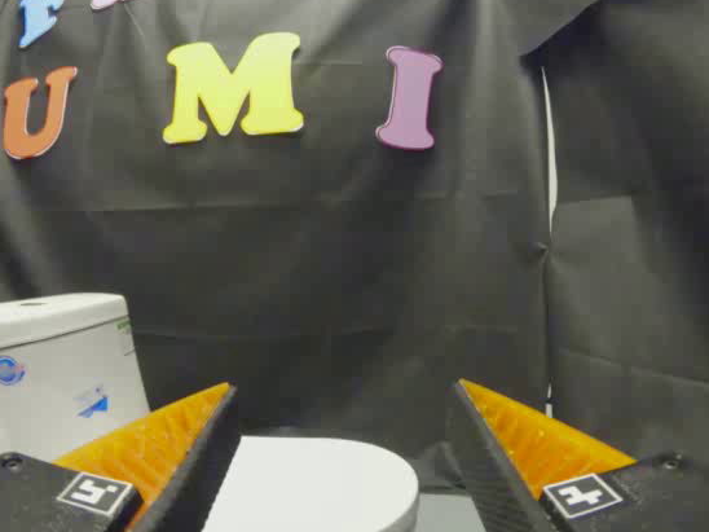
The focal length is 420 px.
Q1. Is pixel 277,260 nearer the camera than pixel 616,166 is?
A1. no

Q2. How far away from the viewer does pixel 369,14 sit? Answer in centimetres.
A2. approx. 93 cm

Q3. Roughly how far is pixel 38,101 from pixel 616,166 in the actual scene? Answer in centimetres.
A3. approx. 162 cm

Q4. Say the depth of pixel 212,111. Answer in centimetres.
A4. approx. 98 cm

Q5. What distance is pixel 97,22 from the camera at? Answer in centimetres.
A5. approx. 94 cm

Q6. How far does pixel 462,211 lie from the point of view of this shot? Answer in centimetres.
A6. approx. 101 cm

